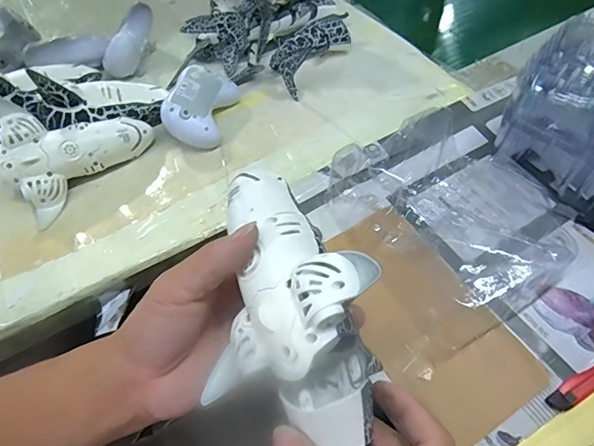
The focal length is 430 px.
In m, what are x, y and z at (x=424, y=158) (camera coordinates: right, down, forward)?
(0.142, -0.072, 0.480)

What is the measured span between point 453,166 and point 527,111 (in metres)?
0.090

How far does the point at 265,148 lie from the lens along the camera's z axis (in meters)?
0.507

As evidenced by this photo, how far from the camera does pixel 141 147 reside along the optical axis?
0.502 meters

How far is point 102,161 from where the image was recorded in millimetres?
477

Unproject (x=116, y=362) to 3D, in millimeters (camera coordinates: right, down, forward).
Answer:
(-110, 85, 266)

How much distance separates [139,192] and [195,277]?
10.46 inches

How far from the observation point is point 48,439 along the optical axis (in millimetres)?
272

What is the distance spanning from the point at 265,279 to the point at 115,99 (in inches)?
14.58

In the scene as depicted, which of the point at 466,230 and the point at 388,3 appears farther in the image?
the point at 388,3

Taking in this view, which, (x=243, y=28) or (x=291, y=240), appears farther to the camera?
(x=243, y=28)

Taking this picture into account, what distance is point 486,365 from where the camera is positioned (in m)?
0.358

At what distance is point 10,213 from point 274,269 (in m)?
0.380

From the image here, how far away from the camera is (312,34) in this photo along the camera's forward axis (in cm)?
58.2

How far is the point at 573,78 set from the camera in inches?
16.45

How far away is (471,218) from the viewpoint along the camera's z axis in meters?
0.437

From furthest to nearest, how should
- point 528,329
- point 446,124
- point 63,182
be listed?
point 446,124 > point 63,182 > point 528,329

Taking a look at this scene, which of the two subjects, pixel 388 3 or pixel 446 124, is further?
pixel 388 3

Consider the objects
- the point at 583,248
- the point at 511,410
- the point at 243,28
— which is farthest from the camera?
the point at 243,28

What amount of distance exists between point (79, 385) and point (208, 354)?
8.2 cm

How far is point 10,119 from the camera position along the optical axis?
0.442m

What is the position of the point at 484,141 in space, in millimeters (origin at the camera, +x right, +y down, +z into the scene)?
(218, -95, 501)

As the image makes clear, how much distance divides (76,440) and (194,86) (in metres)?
0.374
